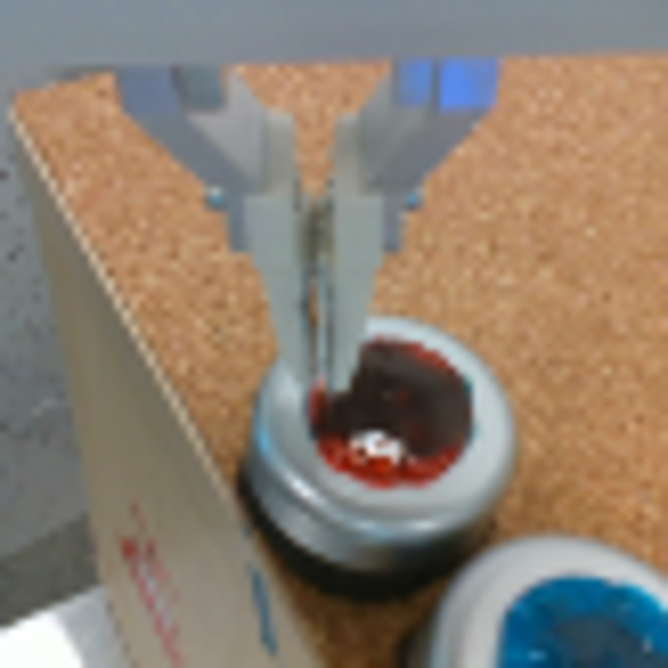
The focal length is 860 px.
Question: How far is the point at x=272, y=525 from the point at x=36, y=558 (inches)?
Answer: 62 in.

Question: How far into the scene is the point at x=566, y=134, counting from the camera (inches)?
Answer: 14 in.

Question: Please determine whether the point at x=460, y=232 is closer to the camera than the point at x=272, y=525. Return a boolean.
Answer: False

Question: Which is the more faraway one, the point at x=36, y=647 or the point at x=36, y=558?
Answer: The point at x=36, y=558.

Question: How far from the camera would you say the point at x=142, y=395 is (inches)?
Answer: 11 in.

